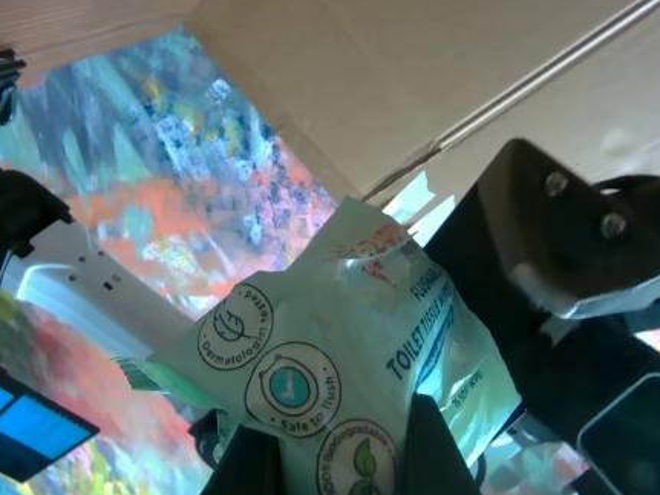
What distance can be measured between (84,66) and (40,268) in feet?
2.600

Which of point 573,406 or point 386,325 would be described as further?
point 573,406

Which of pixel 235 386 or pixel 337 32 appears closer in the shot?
pixel 235 386

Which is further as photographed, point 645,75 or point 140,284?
point 645,75

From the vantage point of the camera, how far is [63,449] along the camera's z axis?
1.515 meters

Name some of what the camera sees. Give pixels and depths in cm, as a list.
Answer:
- packet (331, 351): 7.9 cm

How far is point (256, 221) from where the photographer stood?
1.082 m

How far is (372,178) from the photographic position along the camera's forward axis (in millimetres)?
898

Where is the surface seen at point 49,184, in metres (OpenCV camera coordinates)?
(-0.670, -0.150, 1.187)

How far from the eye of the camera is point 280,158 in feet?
3.256

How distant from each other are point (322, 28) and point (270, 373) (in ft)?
2.606

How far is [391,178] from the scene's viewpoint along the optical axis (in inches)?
34.86

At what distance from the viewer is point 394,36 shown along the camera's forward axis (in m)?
0.757

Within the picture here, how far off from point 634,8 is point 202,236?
89.7 centimetres

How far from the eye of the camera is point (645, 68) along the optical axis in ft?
2.250

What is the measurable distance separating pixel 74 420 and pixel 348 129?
1.218 m

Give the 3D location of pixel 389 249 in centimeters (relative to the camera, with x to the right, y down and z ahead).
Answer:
(1.3, 0.0, 10.8)

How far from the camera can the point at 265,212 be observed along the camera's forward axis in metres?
1.065
